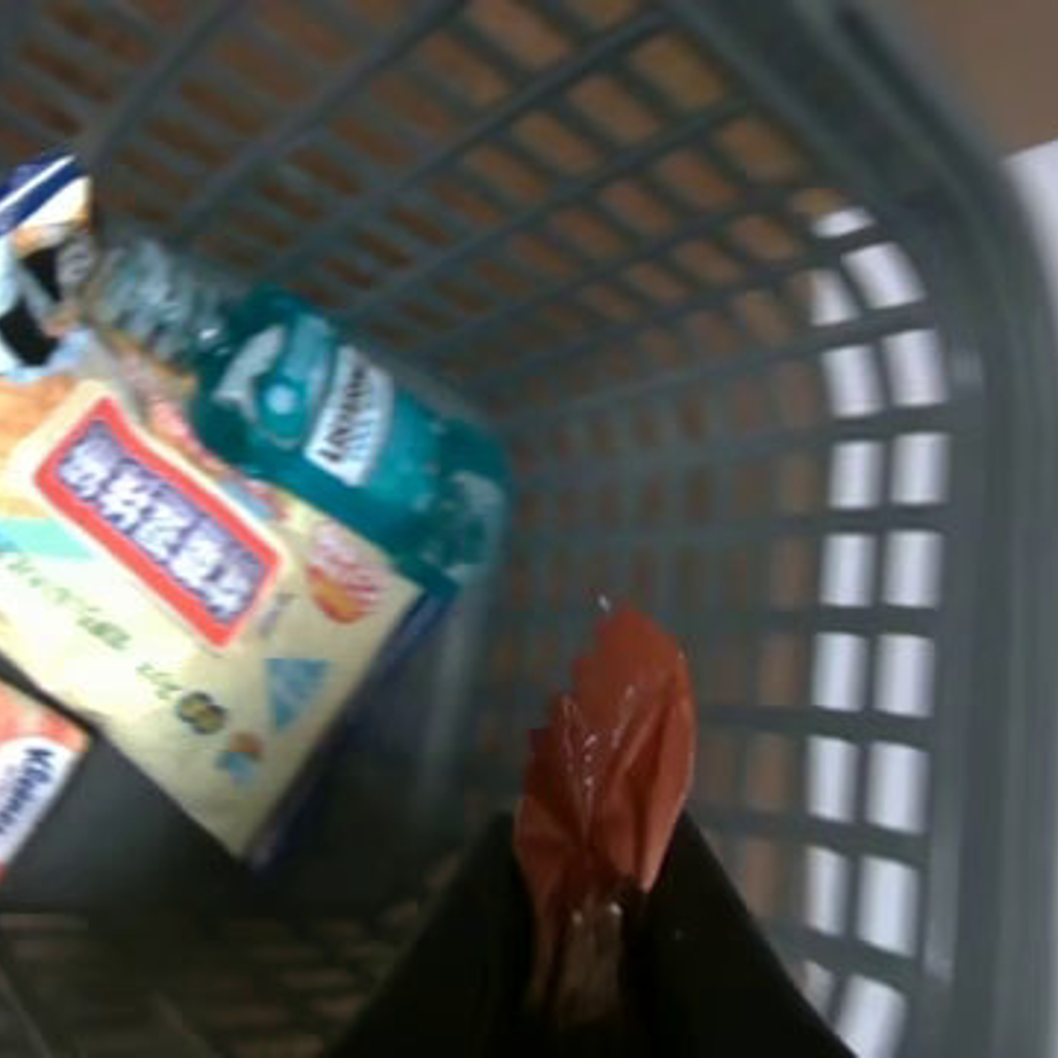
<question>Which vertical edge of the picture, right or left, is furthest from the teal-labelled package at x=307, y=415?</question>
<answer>right</answer>
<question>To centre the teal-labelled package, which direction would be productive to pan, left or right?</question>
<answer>left</answer>
